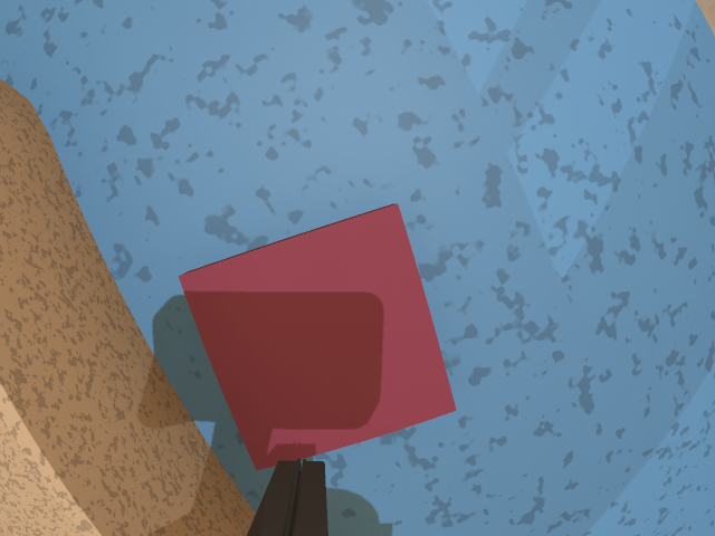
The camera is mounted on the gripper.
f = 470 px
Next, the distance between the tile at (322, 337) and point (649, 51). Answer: 5.9 inches
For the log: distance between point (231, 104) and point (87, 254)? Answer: 2.4 inches
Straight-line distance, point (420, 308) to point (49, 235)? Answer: 4.0 inches
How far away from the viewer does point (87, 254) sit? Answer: 4.7 inches
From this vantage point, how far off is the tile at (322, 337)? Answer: 5.0 inches
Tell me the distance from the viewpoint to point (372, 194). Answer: 5.2 inches
